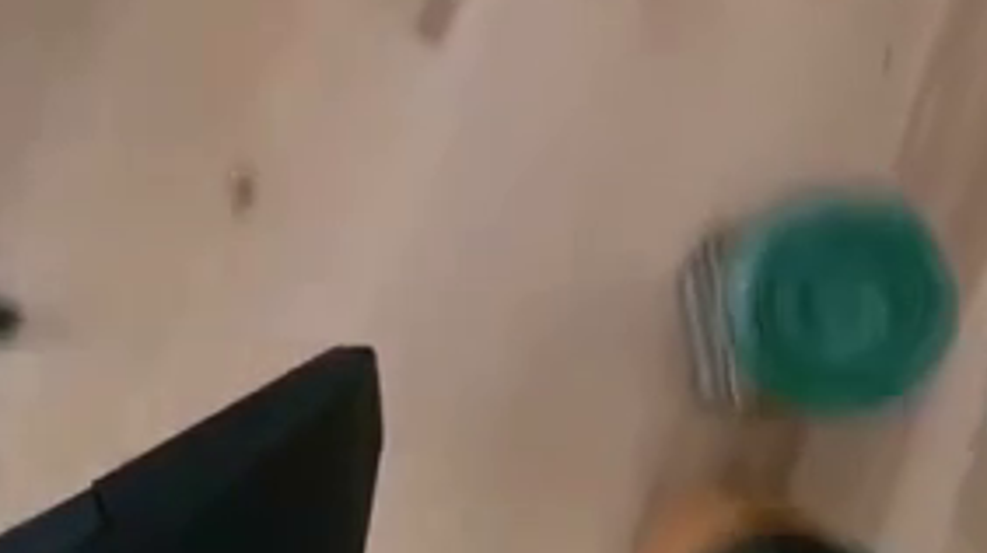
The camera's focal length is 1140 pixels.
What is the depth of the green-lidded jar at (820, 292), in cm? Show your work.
True size: about 4.2 cm
Edges: (820, 190), (820, 414)
Apparent size = 414 - 190 = 224 px
Depth = focal length * true size / apparent size = 1140 * 4.2 / 224 = 21.4 cm
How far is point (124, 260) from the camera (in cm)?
32.5
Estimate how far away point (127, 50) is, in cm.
33.4
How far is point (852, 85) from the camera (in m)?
0.331
